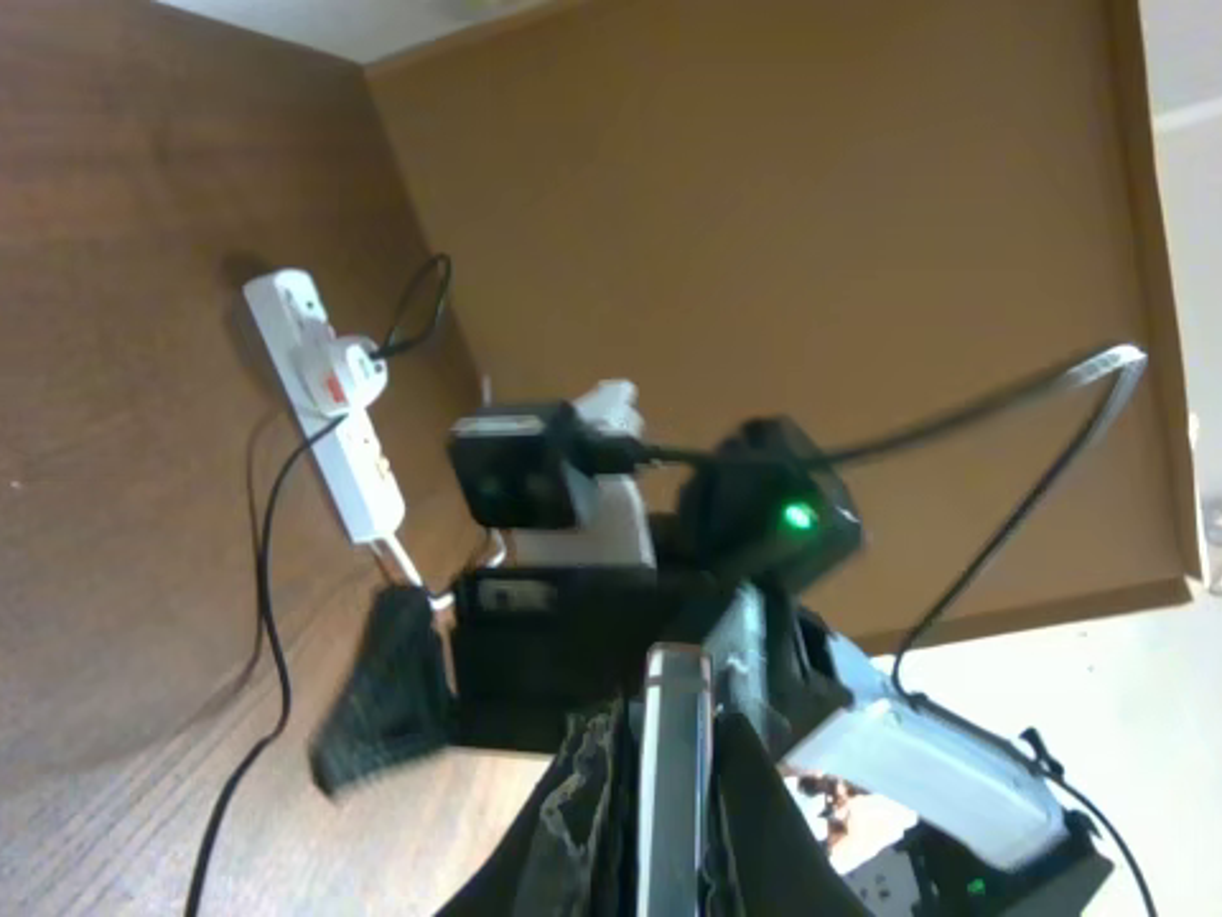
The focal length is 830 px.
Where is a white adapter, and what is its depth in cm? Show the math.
Position in the image: (332, 373)
Edges: (288, 270), (396, 526)
Apparent span = √((396 - 288)² + (526 - 270)²) = 278 px
True span ≈ 20.3 cm
Depth = focal length × true span / apparent span = 830 × 20.3 / 278 = 60.6 cm
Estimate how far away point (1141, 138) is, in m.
0.844
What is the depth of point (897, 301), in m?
0.931
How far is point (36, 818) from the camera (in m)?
0.332
